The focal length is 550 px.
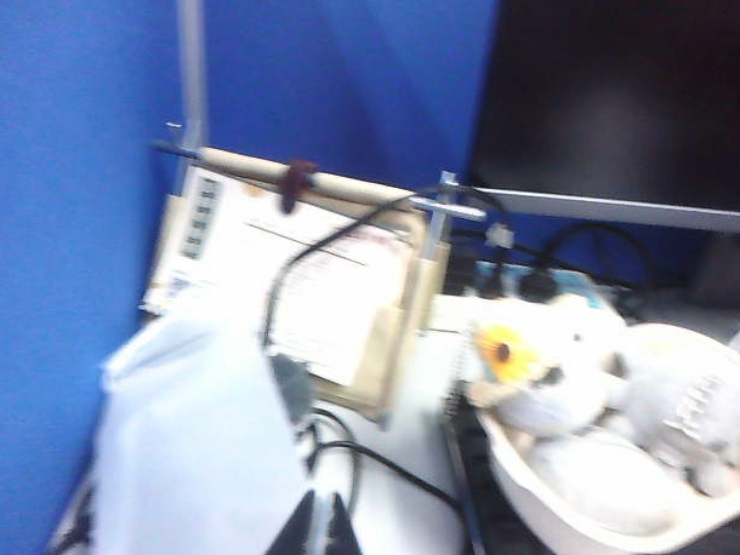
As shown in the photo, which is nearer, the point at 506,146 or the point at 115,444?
the point at 115,444

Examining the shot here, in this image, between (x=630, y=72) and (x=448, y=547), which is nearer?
(x=448, y=547)

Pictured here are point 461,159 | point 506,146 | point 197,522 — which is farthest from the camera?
point 461,159

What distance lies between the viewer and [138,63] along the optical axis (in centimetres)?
37.8

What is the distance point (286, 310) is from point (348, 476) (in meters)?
0.120

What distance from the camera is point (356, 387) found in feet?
1.247

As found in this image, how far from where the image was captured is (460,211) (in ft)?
1.180

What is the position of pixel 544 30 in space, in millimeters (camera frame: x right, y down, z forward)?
(114, -162, 362)

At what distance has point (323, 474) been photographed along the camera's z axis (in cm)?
33.8

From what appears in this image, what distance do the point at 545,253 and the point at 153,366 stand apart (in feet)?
1.107

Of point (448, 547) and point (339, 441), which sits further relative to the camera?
point (339, 441)

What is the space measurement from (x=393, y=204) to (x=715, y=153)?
242 millimetres

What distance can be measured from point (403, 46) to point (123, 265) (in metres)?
0.308

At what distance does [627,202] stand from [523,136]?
3.85 inches

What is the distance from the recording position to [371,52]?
50.0 centimetres

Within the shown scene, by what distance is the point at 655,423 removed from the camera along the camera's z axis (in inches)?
11.64

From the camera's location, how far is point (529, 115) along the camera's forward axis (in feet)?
1.272

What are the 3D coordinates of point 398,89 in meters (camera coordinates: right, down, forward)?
(0.027, -0.176, 0.516)

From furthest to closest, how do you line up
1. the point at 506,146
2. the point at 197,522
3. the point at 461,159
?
the point at 461,159 > the point at 506,146 > the point at 197,522

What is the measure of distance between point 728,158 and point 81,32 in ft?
1.410

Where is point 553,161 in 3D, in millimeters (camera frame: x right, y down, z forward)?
(134, -85, 403)

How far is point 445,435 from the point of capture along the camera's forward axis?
36.5 centimetres

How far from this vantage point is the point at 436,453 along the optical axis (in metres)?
0.363
